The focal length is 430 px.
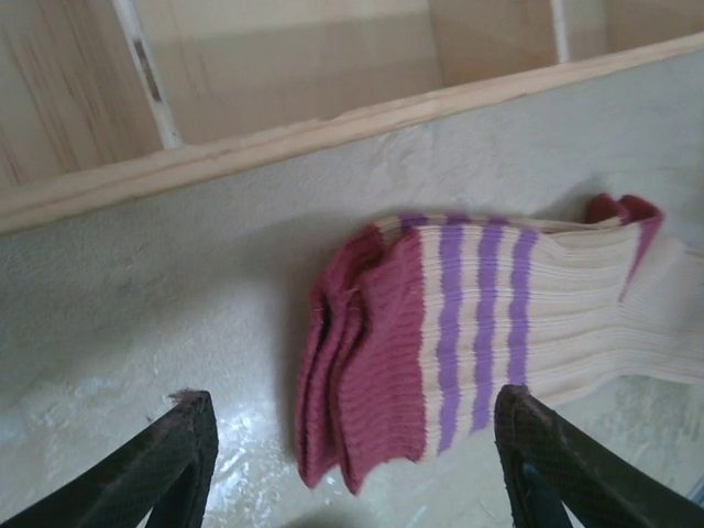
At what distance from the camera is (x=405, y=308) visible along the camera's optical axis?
150 millimetres

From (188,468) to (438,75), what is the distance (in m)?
0.148

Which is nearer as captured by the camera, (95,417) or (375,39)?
(95,417)

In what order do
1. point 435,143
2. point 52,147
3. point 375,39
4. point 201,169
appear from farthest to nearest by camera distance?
point 435,143, point 375,39, point 52,147, point 201,169

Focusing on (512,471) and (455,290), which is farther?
(455,290)

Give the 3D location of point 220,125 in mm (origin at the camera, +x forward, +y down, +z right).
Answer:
(123, -39, -37)

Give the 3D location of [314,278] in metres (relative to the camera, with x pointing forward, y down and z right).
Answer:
(0.146, 0.006, -0.011)

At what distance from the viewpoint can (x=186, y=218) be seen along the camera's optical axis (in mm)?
124

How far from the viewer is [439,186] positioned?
168 millimetres

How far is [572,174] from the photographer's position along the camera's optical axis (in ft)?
0.683

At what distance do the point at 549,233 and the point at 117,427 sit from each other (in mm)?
178

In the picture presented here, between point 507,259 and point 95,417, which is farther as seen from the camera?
point 507,259

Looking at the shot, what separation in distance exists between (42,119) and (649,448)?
1.161ft

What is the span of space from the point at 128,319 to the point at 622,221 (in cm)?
20.5

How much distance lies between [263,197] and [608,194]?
0.188 metres

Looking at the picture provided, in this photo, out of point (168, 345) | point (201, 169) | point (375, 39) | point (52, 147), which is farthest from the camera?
point (375, 39)

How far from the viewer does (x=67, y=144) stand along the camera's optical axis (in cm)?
10.6

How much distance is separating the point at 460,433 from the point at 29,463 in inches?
5.78

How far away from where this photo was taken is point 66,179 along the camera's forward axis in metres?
0.069

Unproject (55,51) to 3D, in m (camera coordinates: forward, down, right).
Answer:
(0.103, -0.051, -0.071)

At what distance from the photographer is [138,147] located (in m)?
0.113

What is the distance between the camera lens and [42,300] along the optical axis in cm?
10.9

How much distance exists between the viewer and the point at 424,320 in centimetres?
15.8
